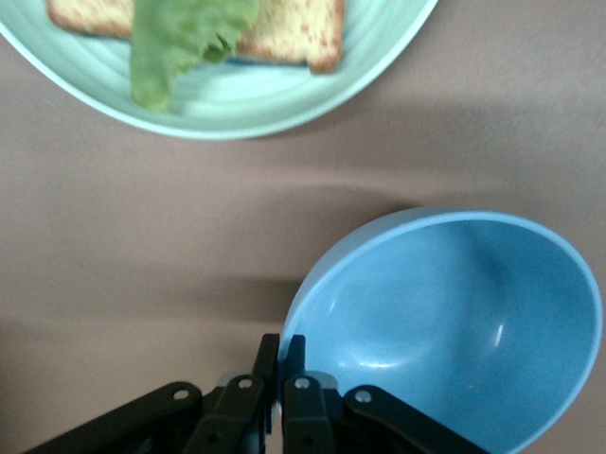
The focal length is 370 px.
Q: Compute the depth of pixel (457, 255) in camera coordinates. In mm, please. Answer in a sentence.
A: I'd estimate 178 millimeters.
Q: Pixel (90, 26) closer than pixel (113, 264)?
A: yes
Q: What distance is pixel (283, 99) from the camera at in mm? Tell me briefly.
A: About 161 millimeters from the camera.
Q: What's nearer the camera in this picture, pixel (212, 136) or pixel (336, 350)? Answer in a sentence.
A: It's pixel (212, 136).
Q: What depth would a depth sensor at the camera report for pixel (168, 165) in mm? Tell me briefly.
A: About 185 millimeters from the camera.
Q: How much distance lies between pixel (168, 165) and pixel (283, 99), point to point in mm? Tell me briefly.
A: Approximately 69 millimeters.
